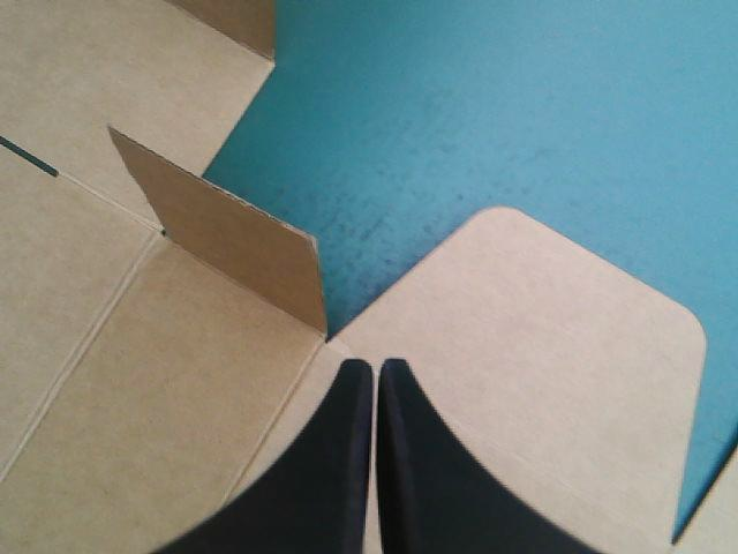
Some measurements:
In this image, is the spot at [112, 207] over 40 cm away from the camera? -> no
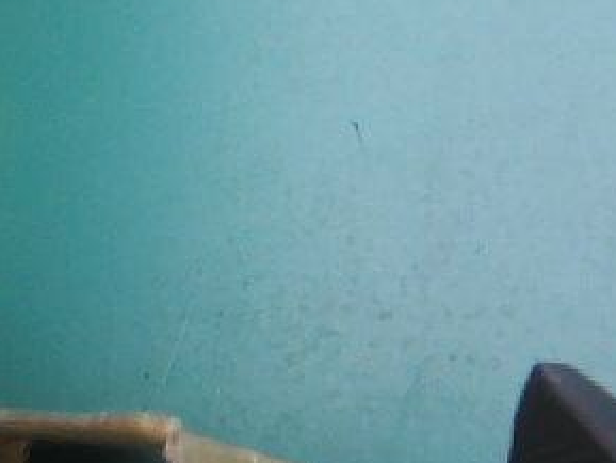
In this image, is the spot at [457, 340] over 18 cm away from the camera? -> yes
